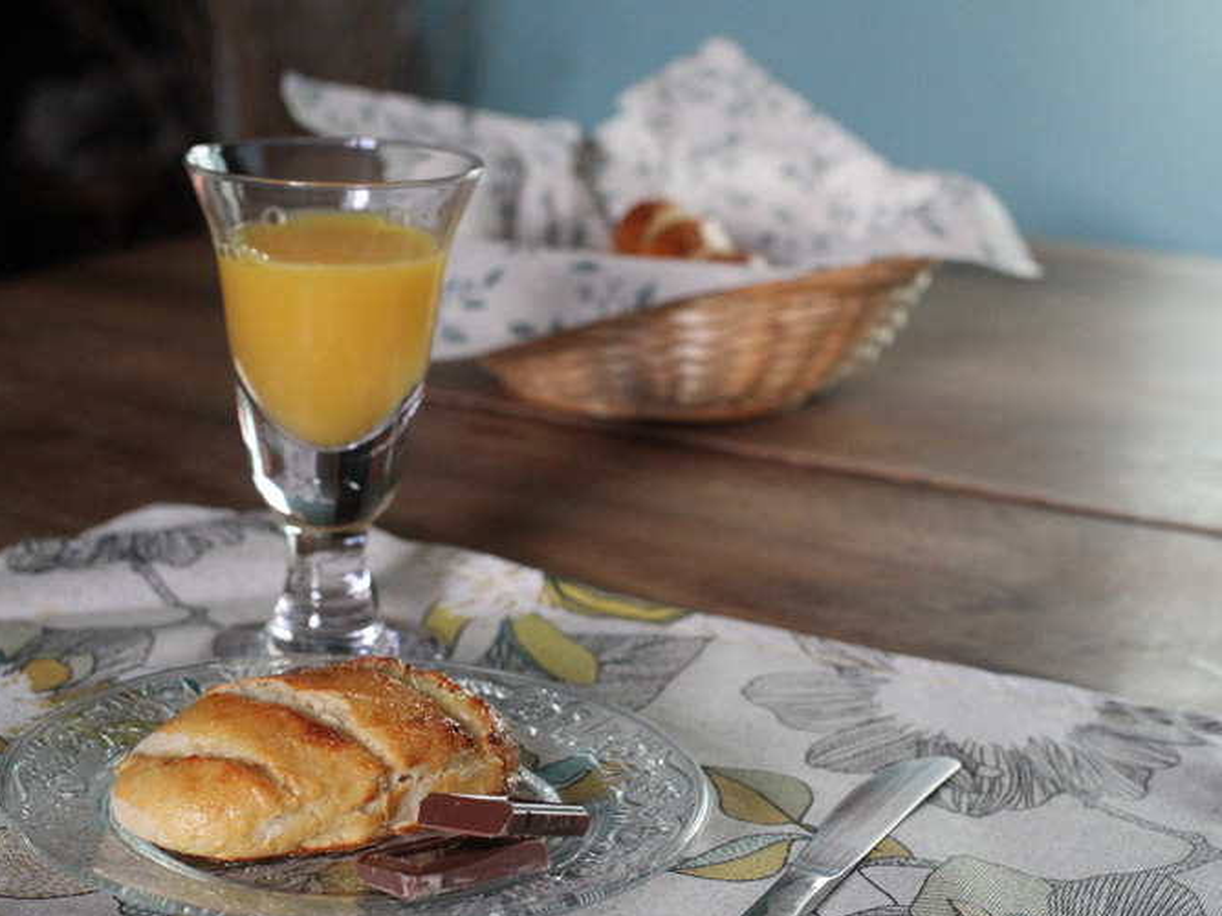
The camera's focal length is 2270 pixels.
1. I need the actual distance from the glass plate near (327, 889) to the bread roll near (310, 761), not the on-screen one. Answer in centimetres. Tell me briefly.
My estimate is 3.5 cm.
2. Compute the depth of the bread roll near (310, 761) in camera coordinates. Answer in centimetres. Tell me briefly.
59.4 cm from the camera.
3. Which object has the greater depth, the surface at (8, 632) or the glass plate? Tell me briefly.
It's the surface at (8, 632).
